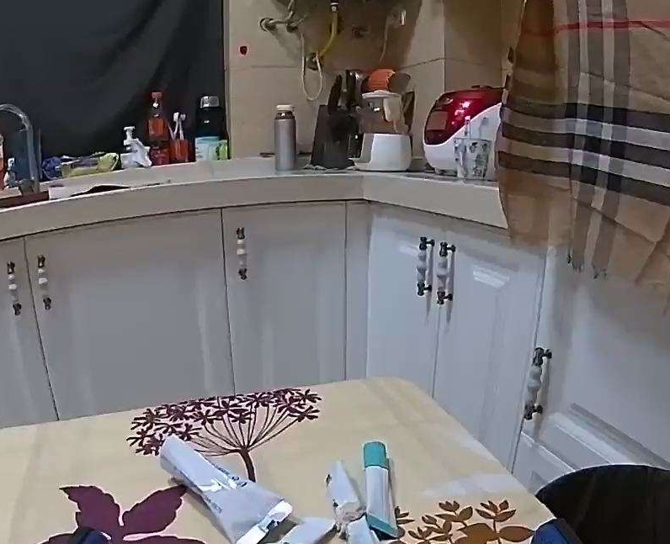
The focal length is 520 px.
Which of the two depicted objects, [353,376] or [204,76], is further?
[204,76]

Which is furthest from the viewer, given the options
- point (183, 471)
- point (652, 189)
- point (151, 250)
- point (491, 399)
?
point (151, 250)

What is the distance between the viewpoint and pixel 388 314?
1.198 meters

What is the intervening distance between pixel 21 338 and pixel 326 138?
1.027m

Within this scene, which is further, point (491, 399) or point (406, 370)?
point (406, 370)

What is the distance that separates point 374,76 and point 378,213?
2.219 feet

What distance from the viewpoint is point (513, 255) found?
0.795 meters

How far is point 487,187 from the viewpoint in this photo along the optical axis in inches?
31.69

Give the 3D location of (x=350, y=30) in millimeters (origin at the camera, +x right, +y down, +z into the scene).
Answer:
(58, -849, 1658)

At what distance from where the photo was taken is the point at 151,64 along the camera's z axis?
153.1cm

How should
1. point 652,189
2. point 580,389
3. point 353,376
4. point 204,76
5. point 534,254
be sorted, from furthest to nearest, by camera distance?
point 204,76
point 353,376
point 534,254
point 580,389
point 652,189

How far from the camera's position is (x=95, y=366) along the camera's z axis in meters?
1.066

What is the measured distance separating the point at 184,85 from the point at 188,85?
1.4cm

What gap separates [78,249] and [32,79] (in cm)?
83.5

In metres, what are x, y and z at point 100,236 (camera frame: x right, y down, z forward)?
(-0.492, -0.093, 1.021)

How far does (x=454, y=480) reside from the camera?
1.078 ft

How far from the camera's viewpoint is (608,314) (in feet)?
2.034

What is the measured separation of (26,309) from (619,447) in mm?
1136

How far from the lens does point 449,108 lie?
3.969 ft

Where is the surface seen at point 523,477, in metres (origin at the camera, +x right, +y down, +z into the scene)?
(0.324, 0.333, 0.778)

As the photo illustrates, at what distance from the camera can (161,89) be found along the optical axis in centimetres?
156.1

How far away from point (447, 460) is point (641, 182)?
38.5 cm

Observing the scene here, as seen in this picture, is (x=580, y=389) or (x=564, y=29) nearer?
(x=564, y=29)
